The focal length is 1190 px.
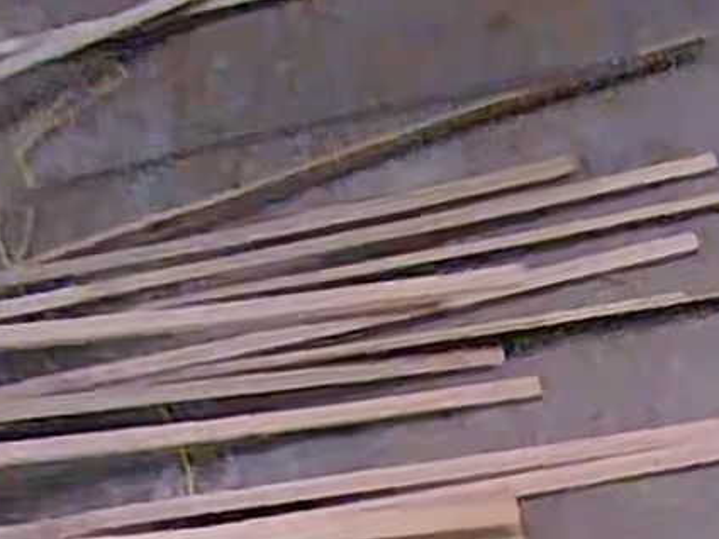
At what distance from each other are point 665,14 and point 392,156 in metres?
0.193

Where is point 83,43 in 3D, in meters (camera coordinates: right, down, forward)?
(-0.166, -0.138, 0.737)

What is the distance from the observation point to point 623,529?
563 millimetres

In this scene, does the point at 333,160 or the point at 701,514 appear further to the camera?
the point at 333,160

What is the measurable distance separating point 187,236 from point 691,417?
28.2 cm

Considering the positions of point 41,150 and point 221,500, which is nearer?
point 221,500

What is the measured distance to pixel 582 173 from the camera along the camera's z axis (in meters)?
0.665

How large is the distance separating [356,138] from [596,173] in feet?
0.452

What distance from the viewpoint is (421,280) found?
63.5cm

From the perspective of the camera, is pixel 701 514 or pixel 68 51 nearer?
pixel 701 514

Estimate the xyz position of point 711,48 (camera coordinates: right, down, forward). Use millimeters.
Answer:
(213, -134, 701)

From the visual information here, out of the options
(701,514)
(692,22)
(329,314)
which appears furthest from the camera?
(692,22)

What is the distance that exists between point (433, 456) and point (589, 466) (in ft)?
0.250

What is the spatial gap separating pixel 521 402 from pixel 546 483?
44mm

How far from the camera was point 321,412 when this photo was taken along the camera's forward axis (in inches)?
23.70

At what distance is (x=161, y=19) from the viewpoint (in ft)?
2.441

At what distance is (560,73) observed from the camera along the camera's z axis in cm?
68.3

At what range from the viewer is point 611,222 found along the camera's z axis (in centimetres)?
64.8

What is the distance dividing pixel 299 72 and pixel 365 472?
0.920 feet

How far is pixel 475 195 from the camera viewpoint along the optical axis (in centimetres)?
66.2

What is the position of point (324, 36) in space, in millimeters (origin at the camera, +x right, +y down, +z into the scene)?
(-22, -147, 753)

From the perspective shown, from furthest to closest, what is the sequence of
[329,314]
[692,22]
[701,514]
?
1. [692,22]
2. [329,314]
3. [701,514]

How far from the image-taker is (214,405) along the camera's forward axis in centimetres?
60.3
